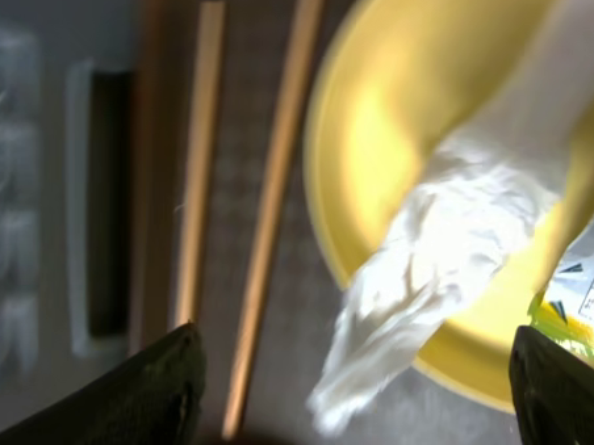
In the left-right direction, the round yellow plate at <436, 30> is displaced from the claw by 3.3 centimeters right.
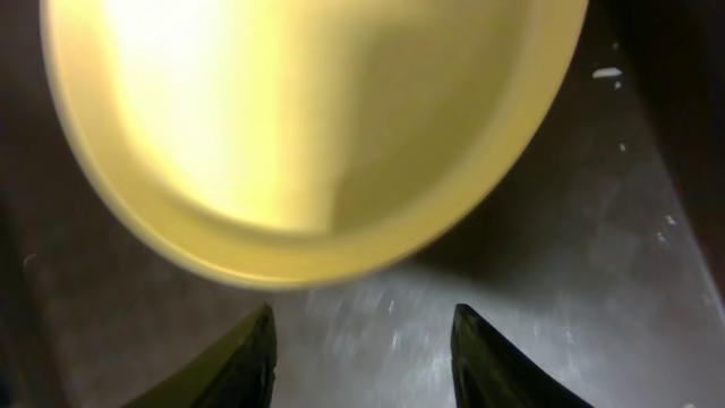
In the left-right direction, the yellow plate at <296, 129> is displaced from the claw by 2.3 centimeters left.
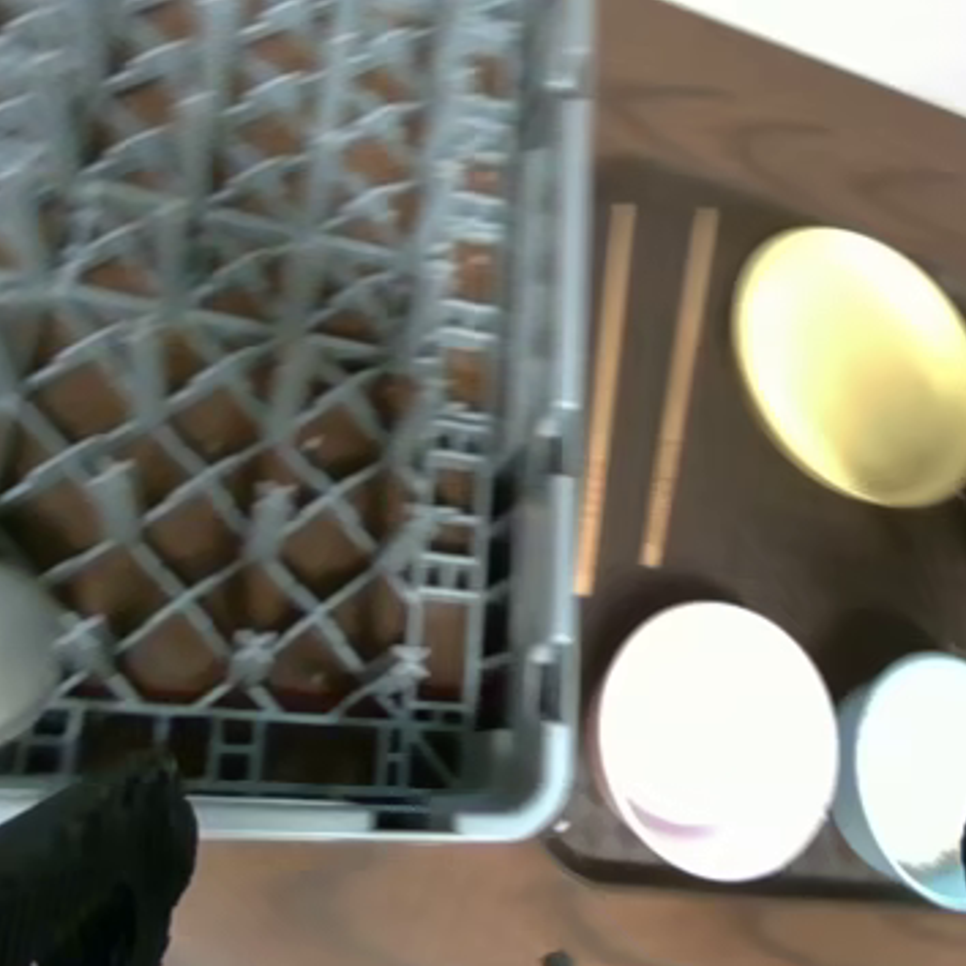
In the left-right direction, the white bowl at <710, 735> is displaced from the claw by 7.1 centimeters right.
